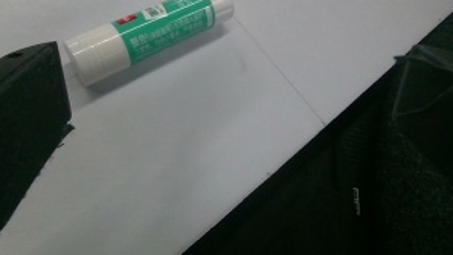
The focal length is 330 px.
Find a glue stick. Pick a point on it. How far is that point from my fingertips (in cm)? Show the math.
Where the fingertips would meet: pixel (223, 71), depth ≈ 10.8 cm
Glue stick: pixel (110, 48), depth ≈ 16.7 cm
Forward = object depth − fingertip depth = 16.7 − 10.8 = 5.9 cm
Right of the fingertips ≈ -5.4 cm
Down from the fingertips ≈ -1.4 cm
Distance = √(forward² + right² + down²) = √(5.9² + (-5.4)² + (-1.4)²) = 8.1 cm
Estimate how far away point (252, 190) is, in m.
0.177
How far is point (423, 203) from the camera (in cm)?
21.3
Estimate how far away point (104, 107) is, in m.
0.176
